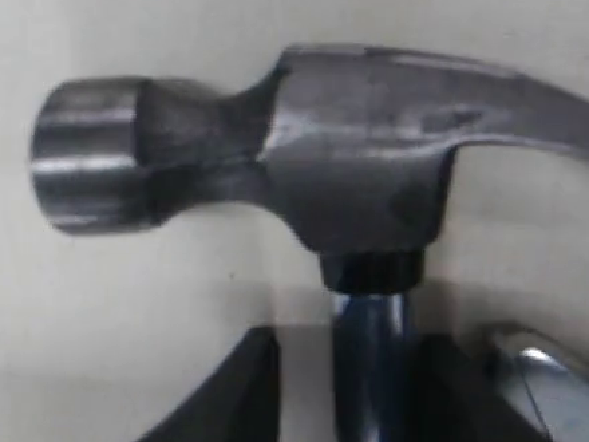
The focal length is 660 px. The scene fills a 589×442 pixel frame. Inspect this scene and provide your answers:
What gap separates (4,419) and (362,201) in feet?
0.257

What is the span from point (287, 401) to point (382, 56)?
48mm

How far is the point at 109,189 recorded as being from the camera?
3.61 inches

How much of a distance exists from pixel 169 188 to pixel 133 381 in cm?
4.2

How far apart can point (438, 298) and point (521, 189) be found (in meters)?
0.023

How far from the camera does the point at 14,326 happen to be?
0.377 feet

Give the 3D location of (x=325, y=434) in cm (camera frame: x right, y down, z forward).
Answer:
(0.6, 3.9, 12.1)

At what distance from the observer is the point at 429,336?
110mm

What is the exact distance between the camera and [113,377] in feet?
0.385

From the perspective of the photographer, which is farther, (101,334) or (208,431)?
(101,334)

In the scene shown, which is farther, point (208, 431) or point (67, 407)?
point (67, 407)

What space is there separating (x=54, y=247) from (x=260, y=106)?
0.045 metres

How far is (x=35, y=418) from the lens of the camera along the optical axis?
121 mm

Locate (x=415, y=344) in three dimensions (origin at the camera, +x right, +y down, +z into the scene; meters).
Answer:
(0.020, 0.020, 0.106)

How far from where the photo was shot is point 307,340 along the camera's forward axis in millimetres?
115

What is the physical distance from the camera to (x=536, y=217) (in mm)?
103

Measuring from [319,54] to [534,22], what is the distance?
1.24 inches

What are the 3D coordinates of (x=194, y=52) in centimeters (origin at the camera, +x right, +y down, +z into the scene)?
(-1.4, -2.4, 9.6)

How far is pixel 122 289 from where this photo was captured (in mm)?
114

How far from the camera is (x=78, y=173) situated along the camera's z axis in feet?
0.299
